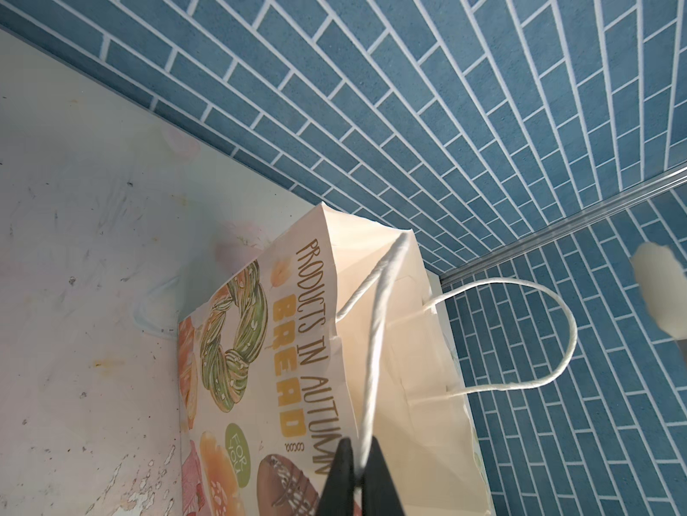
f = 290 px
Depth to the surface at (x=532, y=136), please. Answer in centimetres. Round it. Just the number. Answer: 56
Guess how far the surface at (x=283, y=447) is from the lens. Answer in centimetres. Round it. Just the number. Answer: 16
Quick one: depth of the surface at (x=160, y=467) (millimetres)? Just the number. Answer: 283
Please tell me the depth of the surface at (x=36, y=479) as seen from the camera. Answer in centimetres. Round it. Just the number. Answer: 23
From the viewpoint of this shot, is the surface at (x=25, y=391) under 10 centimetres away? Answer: No
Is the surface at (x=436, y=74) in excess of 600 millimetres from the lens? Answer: No
